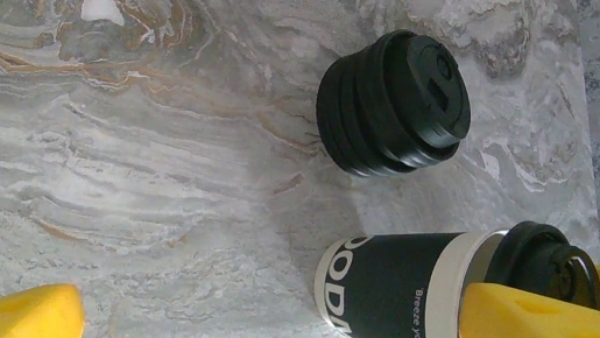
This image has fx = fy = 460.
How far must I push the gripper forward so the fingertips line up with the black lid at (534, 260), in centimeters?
9.1
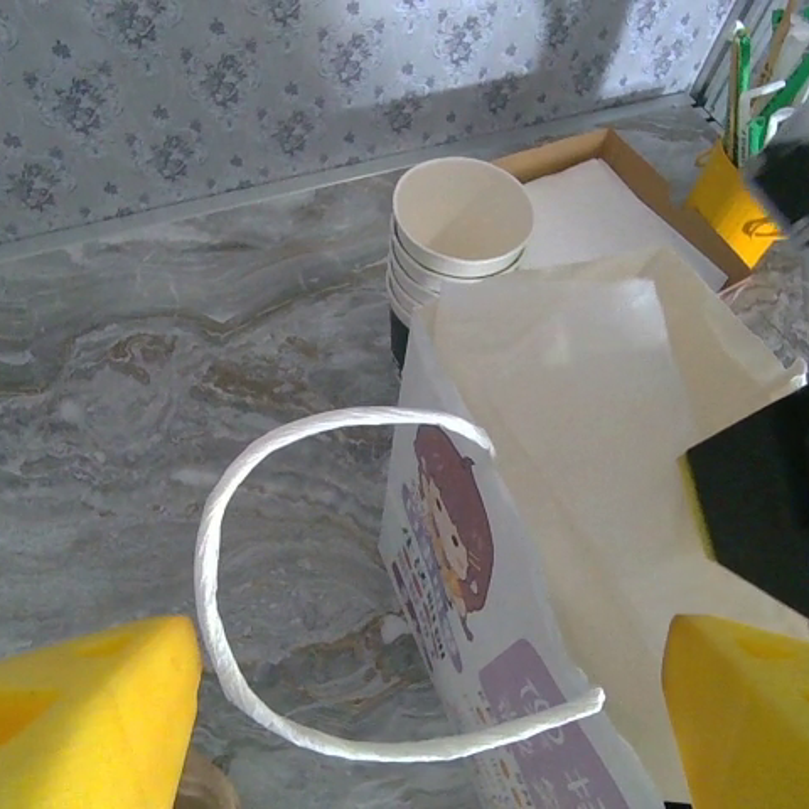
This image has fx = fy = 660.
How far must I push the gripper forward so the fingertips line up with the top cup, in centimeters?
37.3
